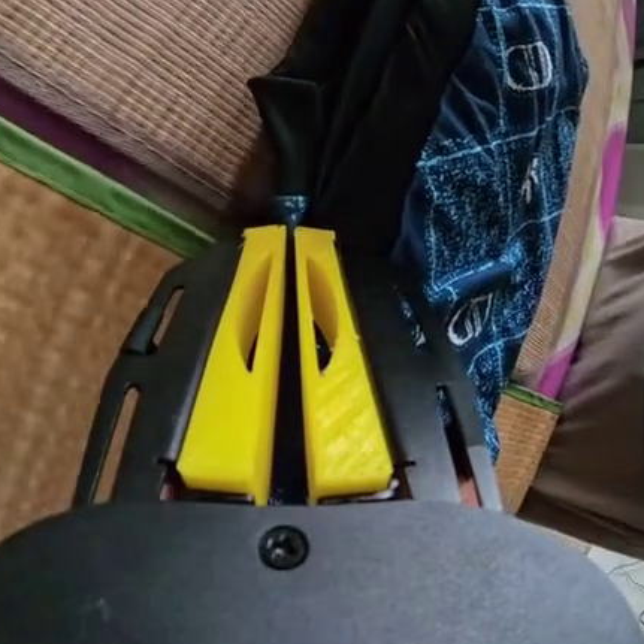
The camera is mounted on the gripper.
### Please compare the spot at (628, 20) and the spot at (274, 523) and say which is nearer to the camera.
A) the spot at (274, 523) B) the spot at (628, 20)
A

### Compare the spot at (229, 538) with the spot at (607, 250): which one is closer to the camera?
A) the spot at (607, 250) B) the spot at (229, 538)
B

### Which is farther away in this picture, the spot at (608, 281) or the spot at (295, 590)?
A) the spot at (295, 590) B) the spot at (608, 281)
B

